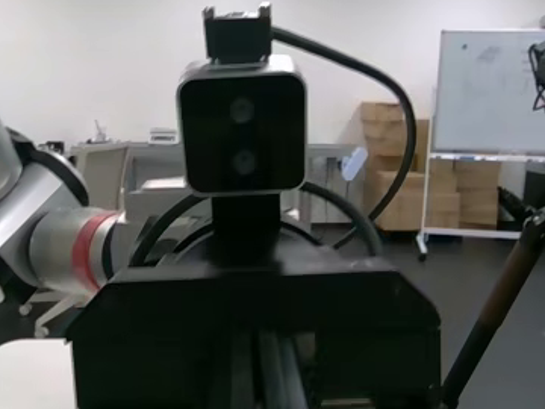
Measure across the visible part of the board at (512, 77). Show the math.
Real size ≈ 86.8 cm
Opposite edges: (510, 154), (514, 30)
Size in the image = √((514 − 510)² + (154 − 30)²) = 124 px
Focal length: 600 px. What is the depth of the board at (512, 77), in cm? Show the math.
Depth = focal length × real size / size in the image = 600 × 86.8 / 124 = 420.0 cm
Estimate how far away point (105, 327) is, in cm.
17.7
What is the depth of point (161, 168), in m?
5.121
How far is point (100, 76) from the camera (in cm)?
505.2
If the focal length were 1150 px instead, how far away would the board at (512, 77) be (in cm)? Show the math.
Depth = focal length × real size / size in the image = 1150 × 86.8 / 124 = 805.0 cm
